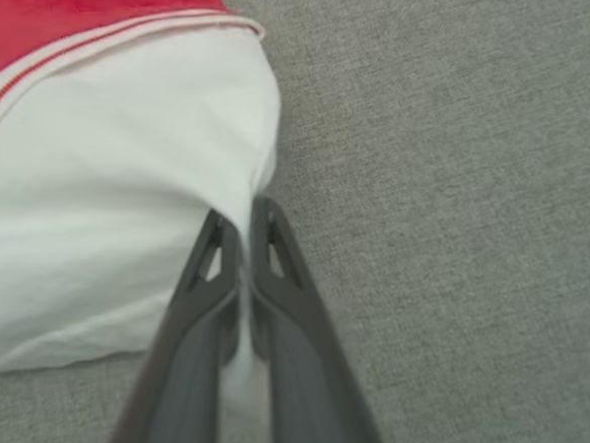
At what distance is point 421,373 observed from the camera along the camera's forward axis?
143 mm

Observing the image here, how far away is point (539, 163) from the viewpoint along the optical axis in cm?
15.6

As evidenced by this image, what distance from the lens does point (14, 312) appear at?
108 mm

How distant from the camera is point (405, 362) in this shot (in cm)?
14.4

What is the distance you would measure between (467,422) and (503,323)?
27 millimetres

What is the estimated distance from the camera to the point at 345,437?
0.208ft

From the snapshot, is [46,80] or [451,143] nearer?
[46,80]

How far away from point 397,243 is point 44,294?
9.6cm

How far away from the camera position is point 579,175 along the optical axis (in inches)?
6.09

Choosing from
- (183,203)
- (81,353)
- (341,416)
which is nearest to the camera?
(341,416)

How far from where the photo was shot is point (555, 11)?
172mm

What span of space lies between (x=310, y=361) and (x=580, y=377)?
0.338 ft

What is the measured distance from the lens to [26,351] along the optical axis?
0.12 meters

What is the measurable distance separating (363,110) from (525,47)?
0.186 ft

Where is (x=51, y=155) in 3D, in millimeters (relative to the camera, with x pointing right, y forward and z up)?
(-55, 107, 15)

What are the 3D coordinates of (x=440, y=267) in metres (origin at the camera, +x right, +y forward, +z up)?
(0.040, 0.149, -0.013)

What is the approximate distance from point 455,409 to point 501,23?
12.1cm

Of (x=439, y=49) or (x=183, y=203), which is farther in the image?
(x=439, y=49)

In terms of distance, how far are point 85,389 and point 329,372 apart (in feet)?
0.33

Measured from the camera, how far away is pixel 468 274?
0.15 metres

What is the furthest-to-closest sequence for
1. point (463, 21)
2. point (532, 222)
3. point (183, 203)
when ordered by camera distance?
1. point (463, 21)
2. point (532, 222)
3. point (183, 203)

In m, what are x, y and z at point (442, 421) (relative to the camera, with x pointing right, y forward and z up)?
(0.037, 0.141, -0.051)

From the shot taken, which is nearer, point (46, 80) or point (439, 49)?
point (46, 80)
